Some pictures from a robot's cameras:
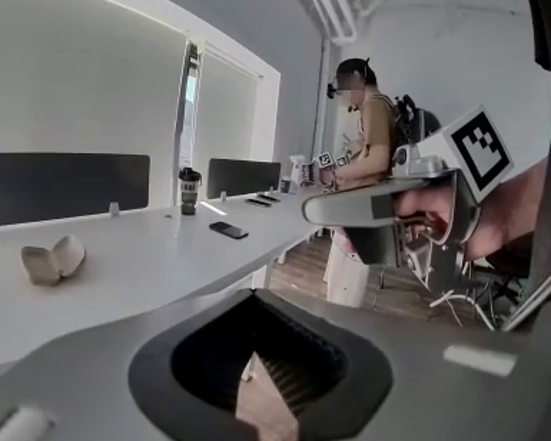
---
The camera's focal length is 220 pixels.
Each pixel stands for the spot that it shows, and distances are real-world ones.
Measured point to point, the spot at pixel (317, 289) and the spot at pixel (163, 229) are 140 centimetres apart.
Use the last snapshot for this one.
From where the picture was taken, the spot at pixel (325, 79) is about 263 centimetres away.
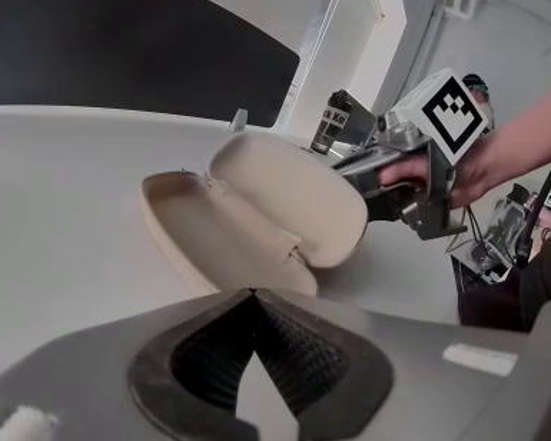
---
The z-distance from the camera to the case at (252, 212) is 20 centimetres.
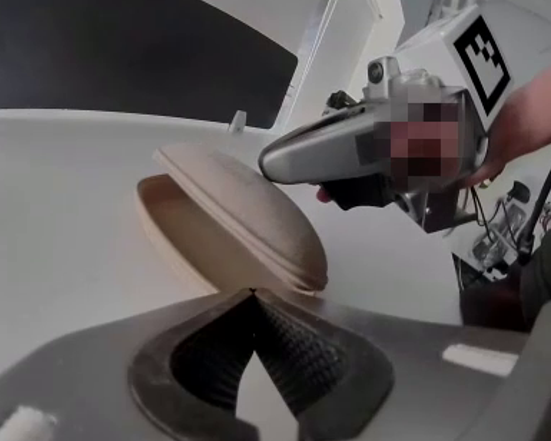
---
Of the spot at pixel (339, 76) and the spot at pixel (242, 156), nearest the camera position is the spot at pixel (242, 156).
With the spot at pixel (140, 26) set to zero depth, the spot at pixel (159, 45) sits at 4 centimetres.
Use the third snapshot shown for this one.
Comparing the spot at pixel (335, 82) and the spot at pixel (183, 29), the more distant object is the spot at pixel (335, 82).
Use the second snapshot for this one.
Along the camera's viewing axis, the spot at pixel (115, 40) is 21 centimetres out.
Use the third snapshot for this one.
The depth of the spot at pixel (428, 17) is 173 centimetres.
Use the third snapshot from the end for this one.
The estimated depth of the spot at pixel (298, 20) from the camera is 182 centimetres.
